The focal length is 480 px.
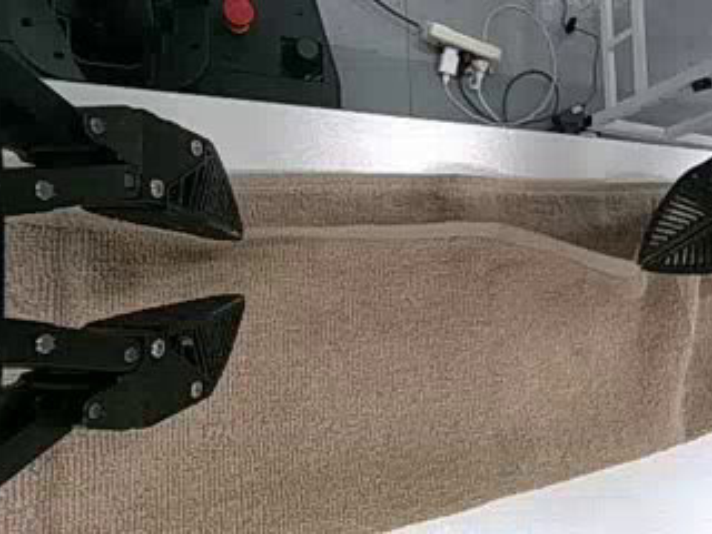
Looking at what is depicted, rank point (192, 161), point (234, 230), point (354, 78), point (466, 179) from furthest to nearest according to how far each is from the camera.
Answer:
point (354, 78)
point (466, 179)
point (234, 230)
point (192, 161)

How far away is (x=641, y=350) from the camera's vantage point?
0.285m

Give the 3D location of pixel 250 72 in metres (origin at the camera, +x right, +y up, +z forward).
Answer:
(-0.150, 0.281, 0.711)

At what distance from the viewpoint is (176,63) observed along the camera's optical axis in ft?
2.195

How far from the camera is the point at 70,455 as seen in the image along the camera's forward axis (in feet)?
0.654

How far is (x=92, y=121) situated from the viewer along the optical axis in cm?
13.3

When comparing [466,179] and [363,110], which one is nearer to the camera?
[466,179]

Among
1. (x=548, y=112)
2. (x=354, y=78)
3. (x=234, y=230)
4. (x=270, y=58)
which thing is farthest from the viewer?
(x=548, y=112)

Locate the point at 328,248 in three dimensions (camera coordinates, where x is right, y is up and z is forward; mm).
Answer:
(-13, 9, 240)

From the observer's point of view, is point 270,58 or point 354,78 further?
point 354,78

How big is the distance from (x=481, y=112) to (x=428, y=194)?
1054mm

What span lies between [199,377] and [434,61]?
3.891ft

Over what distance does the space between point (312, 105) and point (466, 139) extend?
50.5 centimetres

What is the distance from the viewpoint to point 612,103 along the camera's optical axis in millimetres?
1150

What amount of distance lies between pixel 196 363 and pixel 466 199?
0.551 ft

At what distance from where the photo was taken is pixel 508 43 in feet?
4.114

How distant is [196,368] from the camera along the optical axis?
158mm

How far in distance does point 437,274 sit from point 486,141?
9.0 centimetres

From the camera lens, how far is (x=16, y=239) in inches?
7.91

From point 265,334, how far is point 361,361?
0.161 feet

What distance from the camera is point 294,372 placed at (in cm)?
23.3

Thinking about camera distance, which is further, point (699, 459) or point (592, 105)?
point (592, 105)

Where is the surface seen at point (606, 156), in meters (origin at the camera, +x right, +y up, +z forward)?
(0.166, 0.074, 0.304)
